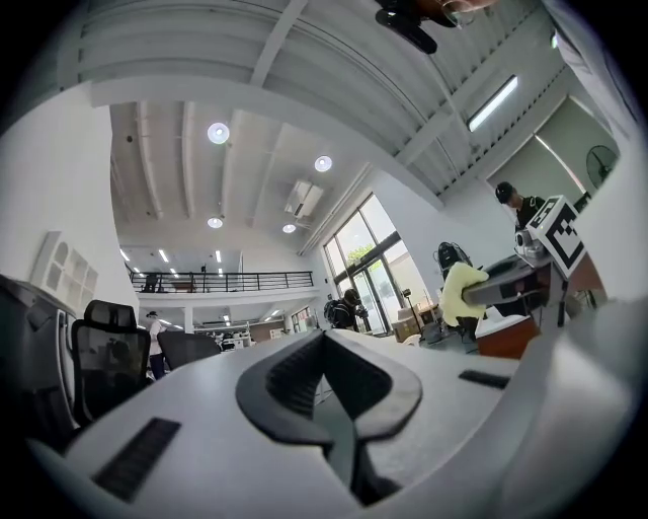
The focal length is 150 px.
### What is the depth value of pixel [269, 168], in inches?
~172.4in

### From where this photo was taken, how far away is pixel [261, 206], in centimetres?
~565.0cm

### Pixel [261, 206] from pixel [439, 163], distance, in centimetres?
~571.1cm

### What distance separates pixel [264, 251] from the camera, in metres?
~6.530m

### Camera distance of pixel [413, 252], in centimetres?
~356.1cm

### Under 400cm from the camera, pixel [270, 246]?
nope

